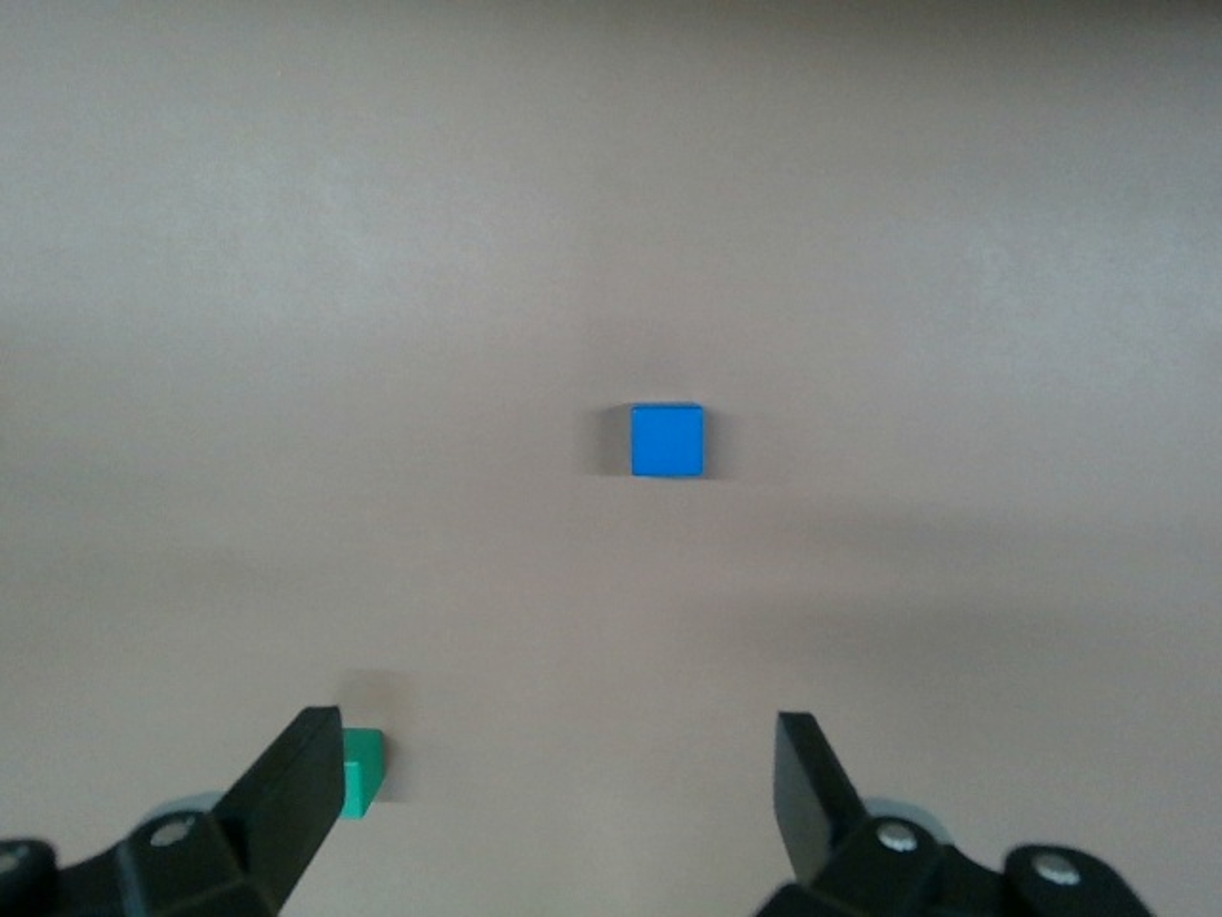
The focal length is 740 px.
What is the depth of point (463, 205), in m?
0.54
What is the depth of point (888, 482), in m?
0.57
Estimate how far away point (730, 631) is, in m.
0.59
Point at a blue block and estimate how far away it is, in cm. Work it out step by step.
Position in the image: (669, 430)
Edges: (667, 404), (667, 476)
Apparent size = 476 − 404 = 72 px
Physical size ≈ 5.1 cm
Distance = focal length × physical size ÷ apparent size = 740 × 5.1 ÷ 72 = 52.4 cm
